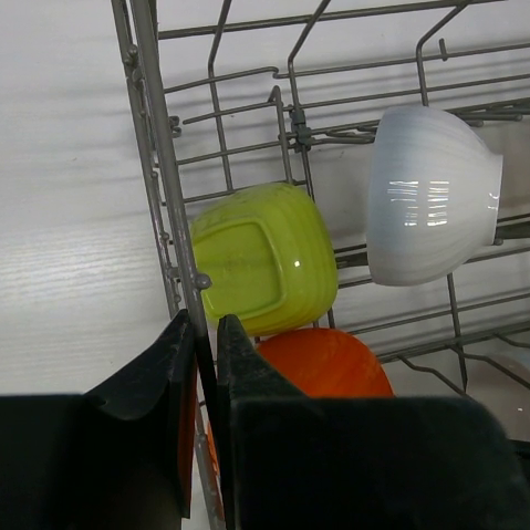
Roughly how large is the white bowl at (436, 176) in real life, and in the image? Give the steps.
Physical size ≈ 9.9 cm
Edges: (426, 281), (441, 111)
Size in the image = sqrt((441 - 426)^2 + (281 - 111)^2) = 171 px
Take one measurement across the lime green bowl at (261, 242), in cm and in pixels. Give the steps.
Physical size ≈ 9.6 cm
Edges: (250, 188), (279, 332)
Size in the image = sqrt((279 - 250)^2 + (332 - 188)^2) = 147 px
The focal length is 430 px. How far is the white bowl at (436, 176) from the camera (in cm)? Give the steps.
Distance = focal length * physical size / size in the image = 430 * 9.9 / 171 = 24.9 cm
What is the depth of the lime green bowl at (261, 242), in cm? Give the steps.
Distance = focal length * physical size / size in the image = 430 * 9.6 / 147 = 28.1 cm
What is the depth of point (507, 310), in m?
0.392
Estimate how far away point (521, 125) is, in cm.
37.8
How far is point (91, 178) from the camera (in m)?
0.351
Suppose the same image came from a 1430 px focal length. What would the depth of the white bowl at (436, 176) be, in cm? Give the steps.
Distance = focal length * physical size / size in the image = 1430 * 9.9 / 171 = 82.8 cm
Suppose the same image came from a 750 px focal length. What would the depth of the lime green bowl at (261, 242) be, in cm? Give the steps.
Distance = focal length * physical size / size in the image = 750 * 9.6 / 147 = 49.0 cm
